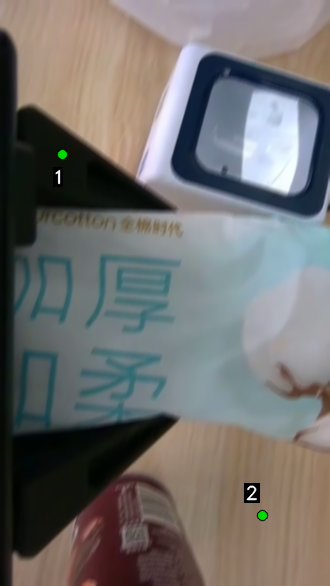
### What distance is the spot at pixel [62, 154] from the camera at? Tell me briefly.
Looks like 7.3 centimeters.

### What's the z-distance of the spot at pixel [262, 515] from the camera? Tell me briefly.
Roughly 22.7 centimeters from the viewpoint.

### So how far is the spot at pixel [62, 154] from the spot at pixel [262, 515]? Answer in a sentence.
They're about 27.2 centimeters apart.

